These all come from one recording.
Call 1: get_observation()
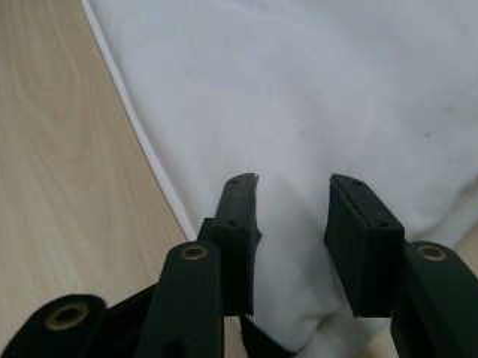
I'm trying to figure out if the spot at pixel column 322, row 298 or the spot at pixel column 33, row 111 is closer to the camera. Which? The spot at pixel column 322, row 298.
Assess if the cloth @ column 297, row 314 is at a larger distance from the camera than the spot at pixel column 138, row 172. No.
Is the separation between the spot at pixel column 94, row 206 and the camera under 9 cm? No.
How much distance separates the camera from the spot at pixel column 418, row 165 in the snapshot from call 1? About 10.4 cm.
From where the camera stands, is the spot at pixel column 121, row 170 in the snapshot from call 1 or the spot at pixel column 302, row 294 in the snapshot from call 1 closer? The spot at pixel column 302, row 294 in the snapshot from call 1.
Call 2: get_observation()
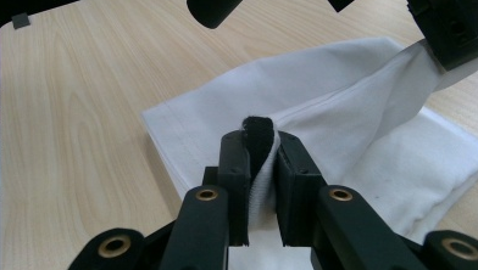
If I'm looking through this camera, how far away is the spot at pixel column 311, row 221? About 7.8 cm.
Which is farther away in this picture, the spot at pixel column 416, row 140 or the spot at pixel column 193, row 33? The spot at pixel column 193, row 33.
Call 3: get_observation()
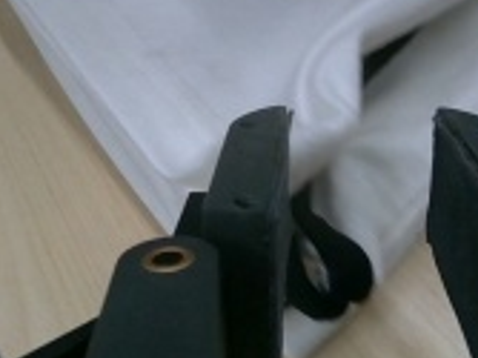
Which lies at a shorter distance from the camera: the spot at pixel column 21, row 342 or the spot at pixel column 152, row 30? The spot at pixel column 21, row 342.
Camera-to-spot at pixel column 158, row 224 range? About 16.5 cm.
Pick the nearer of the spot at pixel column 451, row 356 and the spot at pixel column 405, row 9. The spot at pixel column 451, row 356.
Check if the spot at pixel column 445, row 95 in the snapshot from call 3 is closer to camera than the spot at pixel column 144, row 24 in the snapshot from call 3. Yes.
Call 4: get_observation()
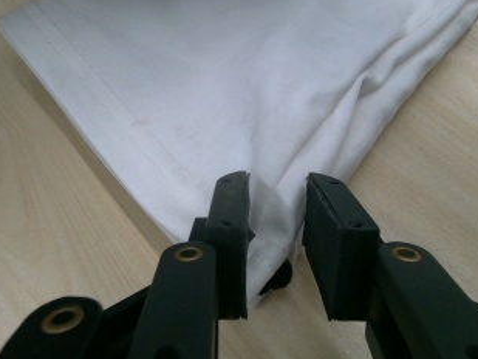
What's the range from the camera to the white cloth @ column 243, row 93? About 13.7 cm.
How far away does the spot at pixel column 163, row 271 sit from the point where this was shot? About 6.3 cm.
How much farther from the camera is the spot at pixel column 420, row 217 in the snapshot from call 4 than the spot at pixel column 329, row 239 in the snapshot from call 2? 5.9 cm.
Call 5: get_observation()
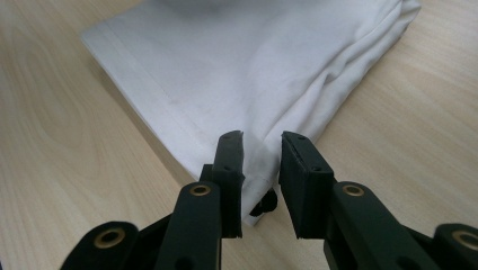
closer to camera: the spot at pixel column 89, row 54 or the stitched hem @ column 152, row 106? The stitched hem @ column 152, row 106.
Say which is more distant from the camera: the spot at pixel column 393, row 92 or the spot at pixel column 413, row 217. The spot at pixel column 393, row 92.
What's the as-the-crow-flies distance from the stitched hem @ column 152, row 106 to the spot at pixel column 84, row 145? About 5.4 cm.
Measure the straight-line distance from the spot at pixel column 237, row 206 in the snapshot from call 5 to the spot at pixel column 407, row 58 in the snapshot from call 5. About 16.2 cm.
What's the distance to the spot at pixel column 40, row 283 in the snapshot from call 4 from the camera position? About 12.9 cm.
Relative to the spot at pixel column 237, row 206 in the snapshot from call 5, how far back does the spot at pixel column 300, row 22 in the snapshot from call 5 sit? About 9.9 cm.
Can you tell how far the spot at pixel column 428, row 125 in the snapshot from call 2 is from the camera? About 19.3 cm.
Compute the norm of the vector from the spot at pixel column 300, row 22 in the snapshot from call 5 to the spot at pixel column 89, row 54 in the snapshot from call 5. About 17.3 cm.
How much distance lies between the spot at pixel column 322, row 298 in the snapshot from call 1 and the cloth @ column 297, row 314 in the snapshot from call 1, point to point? About 0.8 cm.
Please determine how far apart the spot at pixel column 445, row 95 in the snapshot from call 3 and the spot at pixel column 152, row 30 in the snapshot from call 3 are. About 9.0 cm.
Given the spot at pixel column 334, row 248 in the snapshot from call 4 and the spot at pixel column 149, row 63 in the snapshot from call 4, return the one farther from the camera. The spot at pixel column 149, row 63 in the snapshot from call 4.
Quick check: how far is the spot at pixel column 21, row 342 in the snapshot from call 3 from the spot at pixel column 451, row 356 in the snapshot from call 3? About 9.9 cm.
